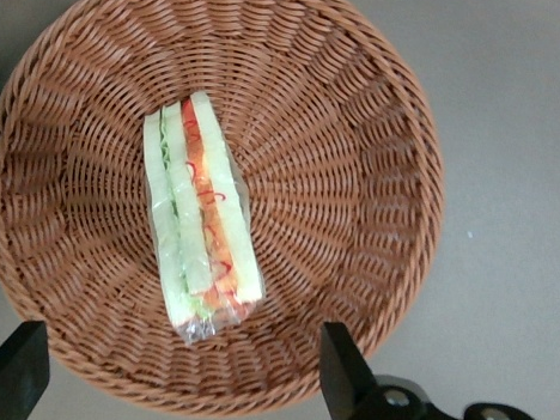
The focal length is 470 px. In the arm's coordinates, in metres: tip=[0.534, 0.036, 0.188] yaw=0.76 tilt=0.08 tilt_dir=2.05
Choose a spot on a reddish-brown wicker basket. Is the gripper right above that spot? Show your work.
Reddish-brown wicker basket: at (339, 126)
Where the gripper would land: (193, 274)
Gap right in the picture ≈ 0.101 m
Gap up in the picture ≈ 0.075 m
Picture right, in the arm's axes = (cos(yaw), sin(yaw)) = (cos(0.76), sin(0.76)) = (0.725, 0.689)
Picture up, in the arm's axes = (-sin(yaw), cos(yaw)) = (-0.689, 0.725)
Move = gap right · picture right + gap up · picture up = 0.101 · (0.725, 0.689) + 0.075 · (-0.689, 0.725) = (0.022, 0.124) m
Goal = tip + move = (0.534, 0.036) + (0.022, 0.124) = (0.556, 0.160) m
Length of the move = √(0.022² + 0.124²) = 0.126 m
Lined up (within 0.02 m)? 0.126 ≥ 0.02, so no
